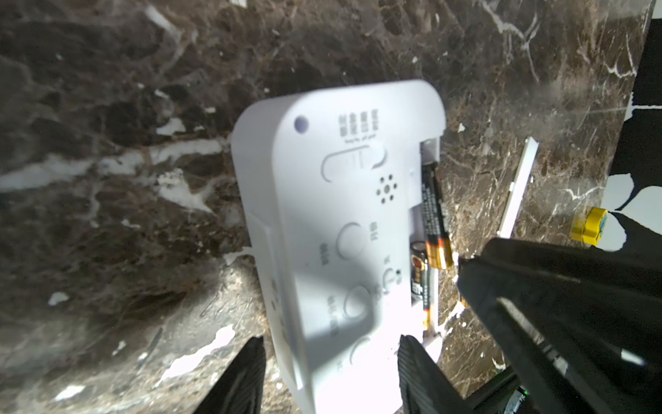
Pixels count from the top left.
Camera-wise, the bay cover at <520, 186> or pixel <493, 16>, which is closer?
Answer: Pixel <493, 16>
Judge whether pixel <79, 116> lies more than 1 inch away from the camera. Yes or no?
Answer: Yes
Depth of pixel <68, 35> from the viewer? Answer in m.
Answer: Approximately 0.073 meters
